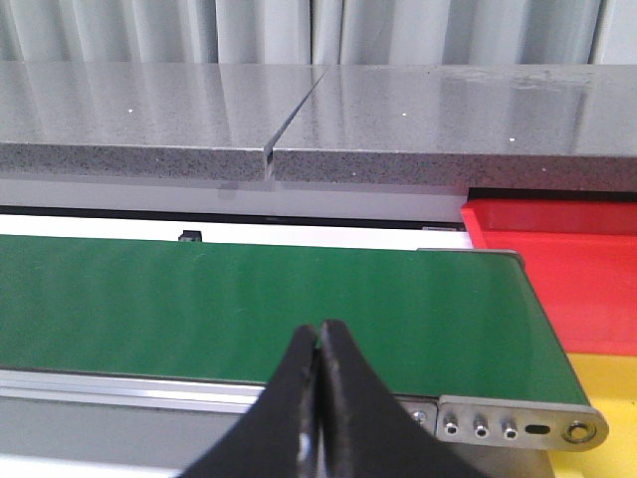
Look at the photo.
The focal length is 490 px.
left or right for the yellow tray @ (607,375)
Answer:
Right.
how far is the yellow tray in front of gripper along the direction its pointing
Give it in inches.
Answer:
7.0 in.
